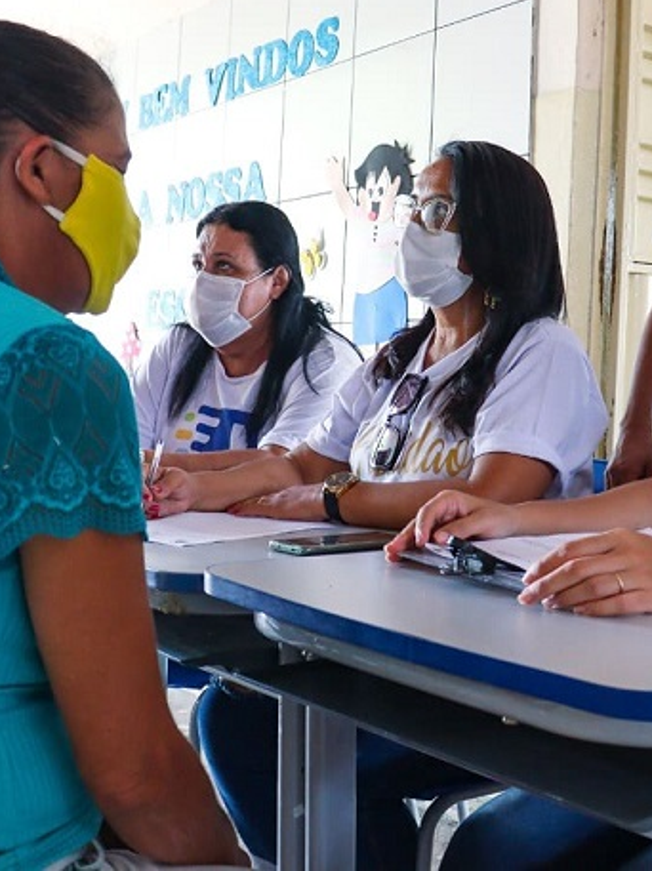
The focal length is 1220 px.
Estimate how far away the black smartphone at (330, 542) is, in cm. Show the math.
Edge pixels: (268, 547), (392, 538)
Actual span parallel to the image plane ≈ 15.3 cm
Span in pixels = sqrt((392 - 268)^2 + (547 - 538)^2) = 124 px
Distance = focal length * actual span / span in pixels = 1220 * 15.3 / 124 = 150.5 cm
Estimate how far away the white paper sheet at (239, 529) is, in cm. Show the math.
Edge pixels: (149, 542), (328, 523)
Actual span parallel to the image plane ≈ 25.7 cm
Span in pixels = sqrt((328 - 149)^2 + (542 - 523)^2) = 180 px
Distance = focal length * actual span / span in pixels = 1220 * 25.7 / 180 = 174.2 cm
